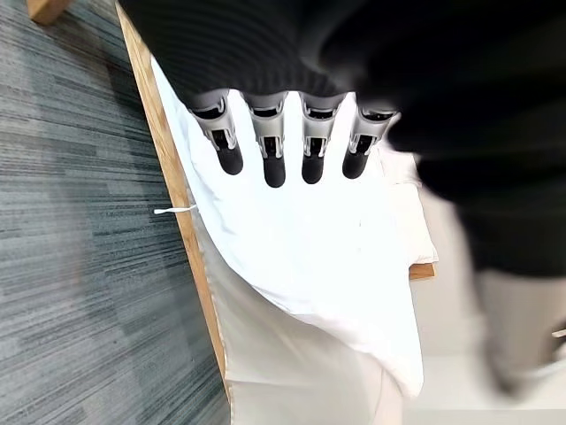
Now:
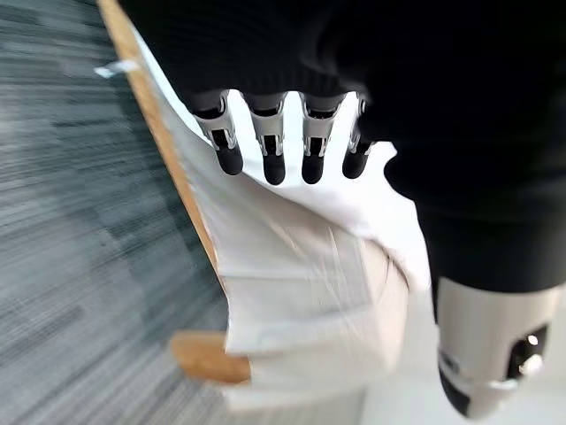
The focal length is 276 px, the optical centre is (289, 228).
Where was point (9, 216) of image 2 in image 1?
[41, 316]
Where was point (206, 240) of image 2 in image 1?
[218, 345]
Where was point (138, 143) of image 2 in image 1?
[159, 246]
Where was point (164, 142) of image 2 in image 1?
[195, 260]
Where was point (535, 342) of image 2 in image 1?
out of view
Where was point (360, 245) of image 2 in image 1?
[358, 360]
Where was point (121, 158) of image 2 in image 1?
[143, 259]
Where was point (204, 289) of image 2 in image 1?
[199, 386]
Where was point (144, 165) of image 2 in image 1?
[162, 264]
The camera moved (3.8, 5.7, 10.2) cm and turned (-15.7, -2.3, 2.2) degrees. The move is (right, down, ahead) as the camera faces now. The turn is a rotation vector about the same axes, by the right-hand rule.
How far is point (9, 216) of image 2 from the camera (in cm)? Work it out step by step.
Match in image 1: (41, 316)
Lens distortion: small
Corrected for the turn = (41, 316) rotated by (15.7, 2.3, -2.2) degrees = (74, 244)
Parallax in x = 74 - 9 = 65 px
Pixels from centre = 74 - 289 = -215 px
Depth = (focal length * move right - pixels from centre * move ahead) / parallax = (276 * 3.8 - (-215) * 10.2) / 65 = (1048.8 - (-2193)) / 65 = 3241.8 / 65 = 49.9 cm
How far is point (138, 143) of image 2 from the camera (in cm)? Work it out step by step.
Match in image 1: (159, 246)
Lens distortion: small
Corrected for the turn = (159, 246) rotated by (15.7, 2.3, -2.2) degrees = (170, 175)
Parallax in x = 170 - 138 = 32 px
Pixels from centre = 170 - 289 = -119 px
Depth = (focal length * move right - pixels from centre * move ahead) / parallax = (276 * 3.8 - (-119) * 10.2) / 32 = (1048.8 - (-1213.8)) / 32 = 2262.6 / 32 = 70.7 cm
